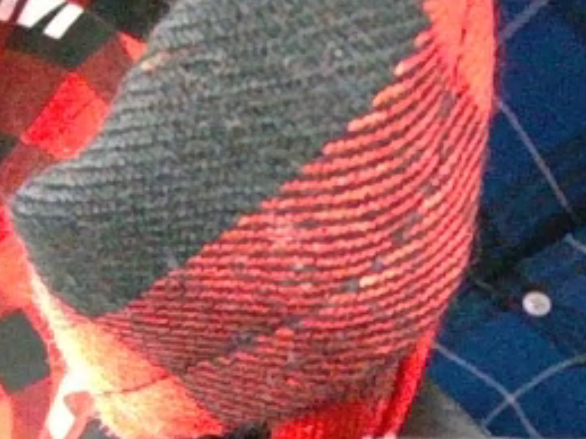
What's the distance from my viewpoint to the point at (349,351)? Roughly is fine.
That's 7 centimetres.
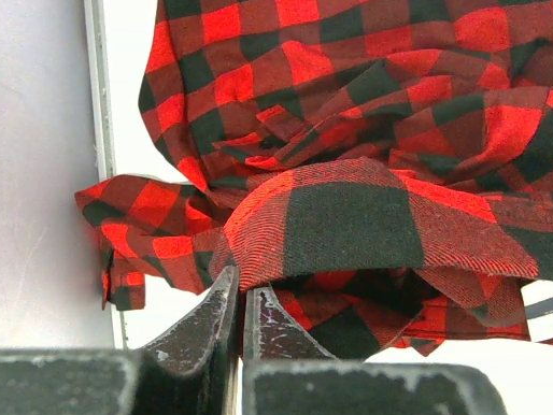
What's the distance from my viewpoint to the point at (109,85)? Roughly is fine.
That's 47 centimetres.
